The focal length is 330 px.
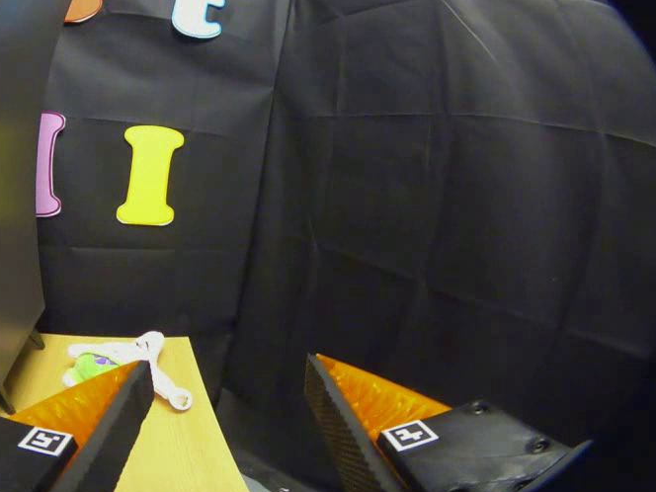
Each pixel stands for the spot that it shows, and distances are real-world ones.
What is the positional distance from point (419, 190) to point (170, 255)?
0.692 metres

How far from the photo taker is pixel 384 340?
2.252 feet

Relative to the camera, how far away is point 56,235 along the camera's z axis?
0.591 metres

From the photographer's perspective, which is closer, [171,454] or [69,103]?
[171,454]

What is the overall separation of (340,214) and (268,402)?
77.8 cm

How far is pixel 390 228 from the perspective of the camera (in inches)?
26.58

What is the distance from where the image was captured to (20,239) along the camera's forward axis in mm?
345

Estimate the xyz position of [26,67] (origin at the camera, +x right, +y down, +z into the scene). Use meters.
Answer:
(-0.436, -0.319, 0.241)

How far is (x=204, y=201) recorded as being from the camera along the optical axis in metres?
0.844

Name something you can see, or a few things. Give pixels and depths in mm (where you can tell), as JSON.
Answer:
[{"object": "wooden table", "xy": [174, 469]}, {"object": "black cloth wall", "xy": [459, 183], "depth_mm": 564}]

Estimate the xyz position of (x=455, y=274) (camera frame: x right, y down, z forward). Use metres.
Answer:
(0.251, 0.063, 0.579)

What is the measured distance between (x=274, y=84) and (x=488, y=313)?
899mm

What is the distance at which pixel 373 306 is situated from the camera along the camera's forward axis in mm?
706

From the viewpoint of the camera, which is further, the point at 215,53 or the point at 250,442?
the point at 250,442

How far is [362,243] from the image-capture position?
72.4 cm

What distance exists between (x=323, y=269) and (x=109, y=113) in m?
0.717

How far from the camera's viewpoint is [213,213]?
0.876 meters

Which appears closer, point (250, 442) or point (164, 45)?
point (164, 45)
